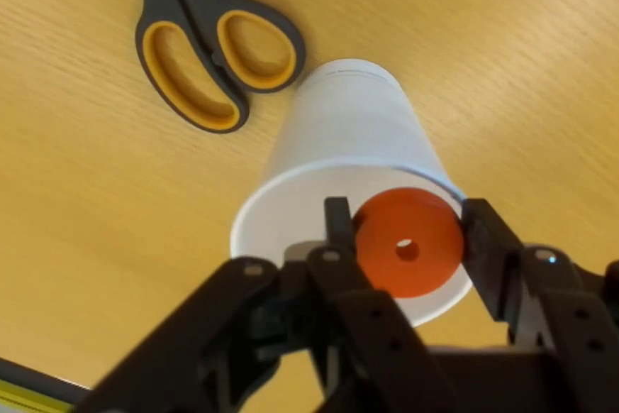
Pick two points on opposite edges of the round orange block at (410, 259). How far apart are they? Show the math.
True size ≈ 3.5 cm
Endpoints: (407, 187), (412, 298)
Size in pixels = √((412 - 407)² + (298 - 187)²) = 111 px
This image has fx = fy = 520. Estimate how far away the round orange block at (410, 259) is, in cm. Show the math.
Depth = focal length · true size / size in pixels = 520 · 3.5 / 111 = 16.4 cm
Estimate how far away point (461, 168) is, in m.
0.289
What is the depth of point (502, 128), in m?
0.272
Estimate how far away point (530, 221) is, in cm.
30.8
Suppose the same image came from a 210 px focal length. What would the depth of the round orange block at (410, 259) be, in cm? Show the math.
Depth = focal length · true size / size in pixels = 210 · 3.5 / 111 = 6.6 cm
